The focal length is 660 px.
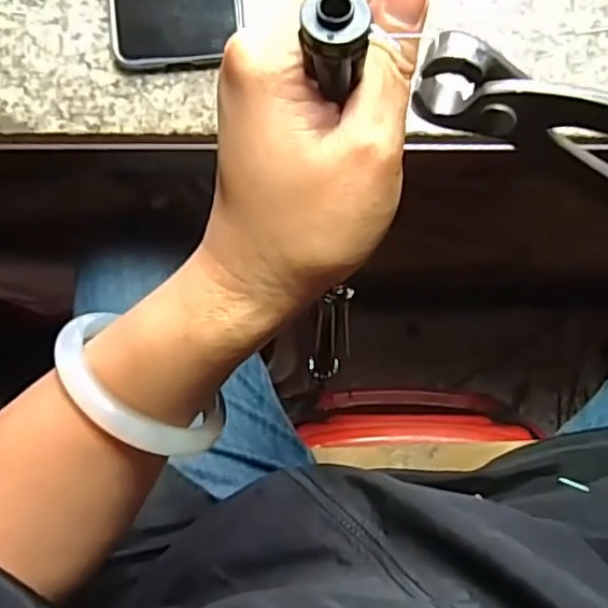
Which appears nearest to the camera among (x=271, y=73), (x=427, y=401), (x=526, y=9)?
(x=271, y=73)

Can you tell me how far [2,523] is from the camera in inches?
9.91

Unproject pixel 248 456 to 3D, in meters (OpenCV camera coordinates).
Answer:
(-0.038, 0.109, 0.498)

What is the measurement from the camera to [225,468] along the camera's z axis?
19.32 inches

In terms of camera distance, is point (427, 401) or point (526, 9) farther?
point (427, 401)

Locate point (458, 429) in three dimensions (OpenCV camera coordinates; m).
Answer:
(0.162, 0.128, 0.683)

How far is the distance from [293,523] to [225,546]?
4.9cm

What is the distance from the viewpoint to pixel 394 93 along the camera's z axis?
189mm

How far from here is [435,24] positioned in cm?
38.2

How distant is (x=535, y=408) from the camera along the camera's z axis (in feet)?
3.568

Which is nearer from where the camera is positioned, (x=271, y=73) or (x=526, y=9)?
(x=271, y=73)

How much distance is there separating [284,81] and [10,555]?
0.629ft

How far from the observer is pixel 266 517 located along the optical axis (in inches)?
16.68

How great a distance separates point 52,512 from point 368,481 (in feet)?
0.624

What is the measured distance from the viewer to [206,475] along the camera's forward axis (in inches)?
19.15

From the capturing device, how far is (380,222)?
200 mm

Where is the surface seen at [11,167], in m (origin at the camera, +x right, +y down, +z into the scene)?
(-0.333, -0.160, 0.793)

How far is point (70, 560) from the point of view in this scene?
0.869 ft

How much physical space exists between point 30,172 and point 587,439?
669 millimetres

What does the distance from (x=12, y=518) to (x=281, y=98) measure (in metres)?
0.174

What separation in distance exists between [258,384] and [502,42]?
0.318m

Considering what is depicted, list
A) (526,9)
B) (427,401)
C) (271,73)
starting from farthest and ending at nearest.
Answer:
(427,401) → (526,9) → (271,73)
